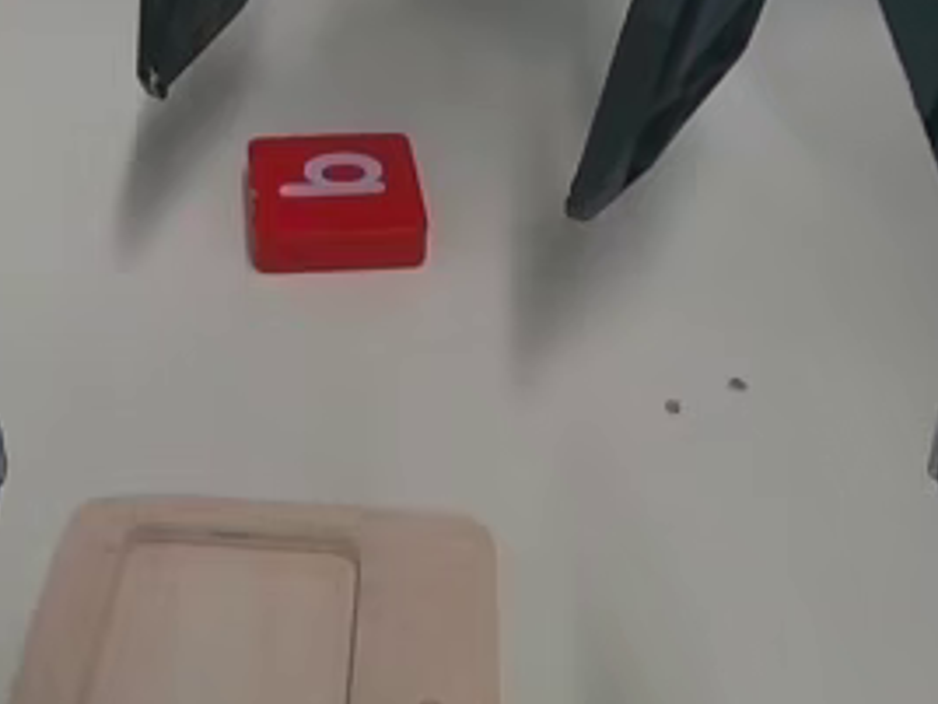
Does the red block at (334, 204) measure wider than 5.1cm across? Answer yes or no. no
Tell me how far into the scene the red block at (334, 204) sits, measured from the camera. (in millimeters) ~254mm
